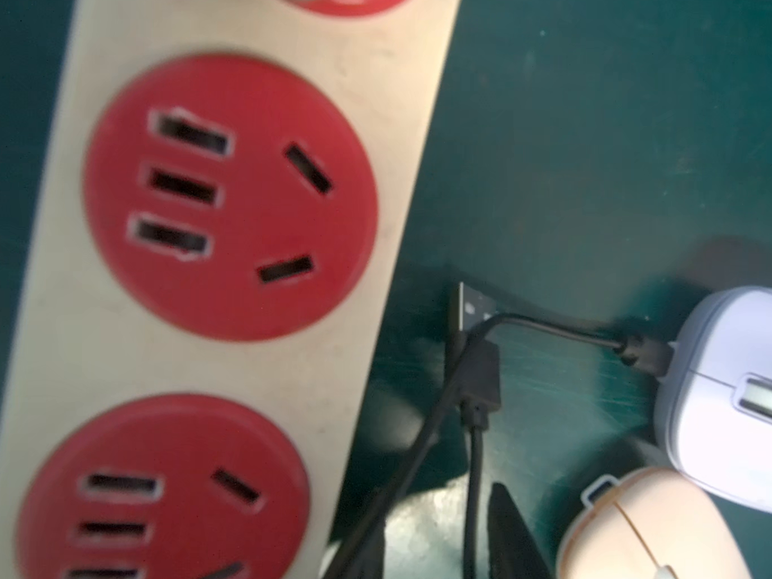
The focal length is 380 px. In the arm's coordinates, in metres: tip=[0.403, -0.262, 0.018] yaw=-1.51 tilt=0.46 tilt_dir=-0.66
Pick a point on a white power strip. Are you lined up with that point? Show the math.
White power strip: pixel (162, 5)
Going straight down, the gripper lands at: (429, 480)
Gap right in the image: about -0.045 m
Gap up in the image: about 0.089 m
Image right, in the arm's axes = (cos(yaw), sin(yaw)) = (cos(-1.51), sin(-1.51)) = (0.061, -0.998)
Image up, in the arm's axes = (-sin(yaw), cos(yaw)) = (0.998, 0.061)
Move = gap right * image right + gap up * image up = -0.045 * (0.061, -0.998) + 0.089 * (0.998, 0.061) = (0.086, 0.050) m
Goal = tip + move = (0.403, -0.262) + (0.086, 0.050) = (0.489, -0.212) m
Length of the move = sqrt(0.086^2 + 0.050^2) = 0.099 m
Lined up (within 0.02 m)? 0.099 >= 0.02, so no
